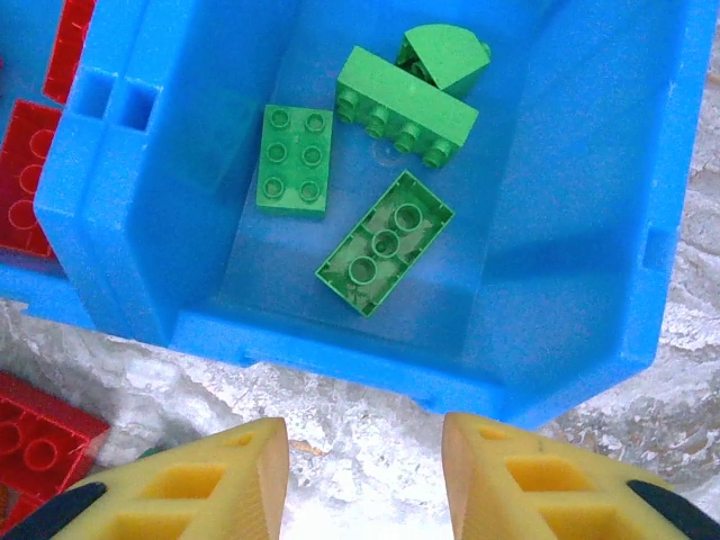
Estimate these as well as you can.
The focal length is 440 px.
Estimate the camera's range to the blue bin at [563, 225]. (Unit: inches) 6.1
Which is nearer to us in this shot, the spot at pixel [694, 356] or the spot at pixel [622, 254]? spot at pixel [622, 254]
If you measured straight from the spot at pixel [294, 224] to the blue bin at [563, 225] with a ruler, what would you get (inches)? 4.8
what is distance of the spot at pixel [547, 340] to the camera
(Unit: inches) 5.8
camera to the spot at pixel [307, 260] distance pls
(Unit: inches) 8.5
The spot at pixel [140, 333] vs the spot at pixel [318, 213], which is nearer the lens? spot at pixel [140, 333]
